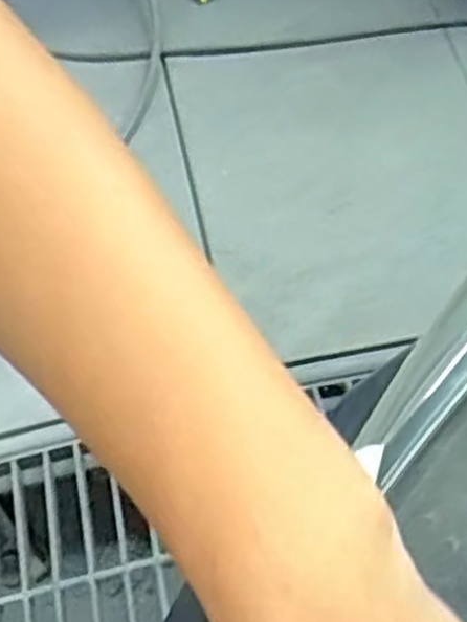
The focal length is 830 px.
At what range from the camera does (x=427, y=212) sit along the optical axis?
4.209 ft

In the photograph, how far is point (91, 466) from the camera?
44.47 inches

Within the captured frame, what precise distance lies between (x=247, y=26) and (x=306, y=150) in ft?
0.791

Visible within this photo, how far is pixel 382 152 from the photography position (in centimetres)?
135.4

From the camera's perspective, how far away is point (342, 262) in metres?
1.296

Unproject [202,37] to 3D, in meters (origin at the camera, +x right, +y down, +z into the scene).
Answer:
(-0.054, -0.481, 1.423)

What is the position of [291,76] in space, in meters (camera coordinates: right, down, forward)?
(0.099, -0.398, 1.381)

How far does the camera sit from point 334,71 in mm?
1382

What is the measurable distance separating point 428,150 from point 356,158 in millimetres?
117

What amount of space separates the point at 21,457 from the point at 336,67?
2.633 feet

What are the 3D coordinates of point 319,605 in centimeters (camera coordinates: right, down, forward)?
(2.2, 7.4, 21.6)

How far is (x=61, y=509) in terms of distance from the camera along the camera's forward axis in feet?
3.741

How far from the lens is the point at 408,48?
1.420 metres

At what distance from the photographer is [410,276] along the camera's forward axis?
4.131 feet

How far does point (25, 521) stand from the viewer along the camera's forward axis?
1.151 m
